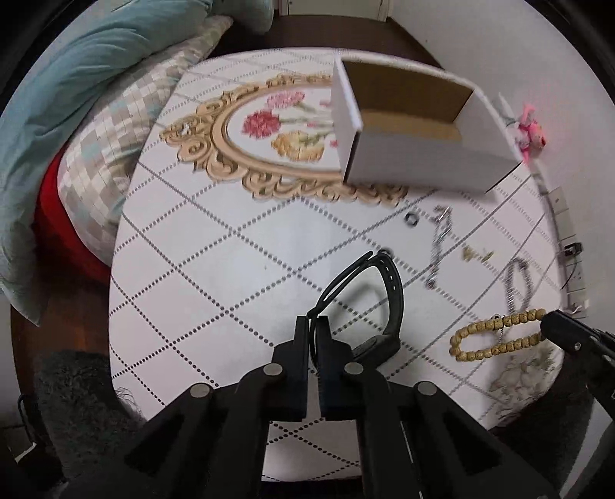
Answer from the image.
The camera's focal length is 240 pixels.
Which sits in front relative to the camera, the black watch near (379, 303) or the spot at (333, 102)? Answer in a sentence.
Out of the black watch near (379, 303) and the spot at (333, 102), closest to the camera is the black watch near (379, 303).
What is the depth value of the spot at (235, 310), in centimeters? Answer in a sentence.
Seen from the camera, the spot at (235, 310) lies at a depth of 19.8 cm.
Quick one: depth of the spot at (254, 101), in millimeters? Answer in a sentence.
In this image, the depth of the spot at (254, 101) is roughly 261 mm.
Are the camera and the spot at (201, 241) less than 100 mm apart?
No
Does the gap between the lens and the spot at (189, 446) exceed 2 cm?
Yes
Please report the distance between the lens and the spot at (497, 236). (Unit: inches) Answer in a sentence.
The spot at (497, 236) lies at roughly 8.9 in from the camera.
